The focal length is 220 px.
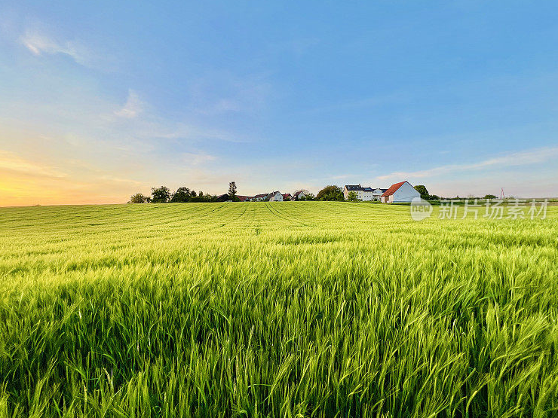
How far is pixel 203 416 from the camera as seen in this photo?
707 mm

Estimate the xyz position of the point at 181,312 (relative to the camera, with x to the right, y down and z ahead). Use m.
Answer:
(-0.60, 0.64, 1.36)

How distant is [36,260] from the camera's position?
367 cm

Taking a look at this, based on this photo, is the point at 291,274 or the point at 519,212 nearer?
the point at 291,274

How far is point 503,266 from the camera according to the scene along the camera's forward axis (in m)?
2.07

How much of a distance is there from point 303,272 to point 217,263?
913 millimetres

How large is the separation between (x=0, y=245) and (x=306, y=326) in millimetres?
12888

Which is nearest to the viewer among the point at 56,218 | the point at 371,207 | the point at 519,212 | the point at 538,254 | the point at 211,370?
the point at 211,370

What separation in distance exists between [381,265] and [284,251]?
134 cm

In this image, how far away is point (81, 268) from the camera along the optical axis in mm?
2769

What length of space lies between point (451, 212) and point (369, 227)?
60.0 feet

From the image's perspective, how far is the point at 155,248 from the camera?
387cm

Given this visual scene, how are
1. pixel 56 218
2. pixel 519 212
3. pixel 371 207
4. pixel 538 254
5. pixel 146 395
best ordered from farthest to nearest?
pixel 371 207, pixel 56 218, pixel 519 212, pixel 538 254, pixel 146 395

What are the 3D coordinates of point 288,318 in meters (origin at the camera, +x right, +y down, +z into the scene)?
(0.05, 0.60, 1.23)

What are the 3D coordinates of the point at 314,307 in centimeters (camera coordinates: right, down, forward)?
(21, 61, 138)

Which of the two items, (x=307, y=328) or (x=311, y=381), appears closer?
(x=311, y=381)

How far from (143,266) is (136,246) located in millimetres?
2868

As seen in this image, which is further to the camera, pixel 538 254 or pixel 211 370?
pixel 538 254

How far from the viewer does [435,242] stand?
3.89 metres

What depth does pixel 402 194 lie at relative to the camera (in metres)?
75.0

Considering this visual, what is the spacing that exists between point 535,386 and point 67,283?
2710mm

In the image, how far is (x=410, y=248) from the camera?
325 centimetres

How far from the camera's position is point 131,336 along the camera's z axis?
3.66 feet
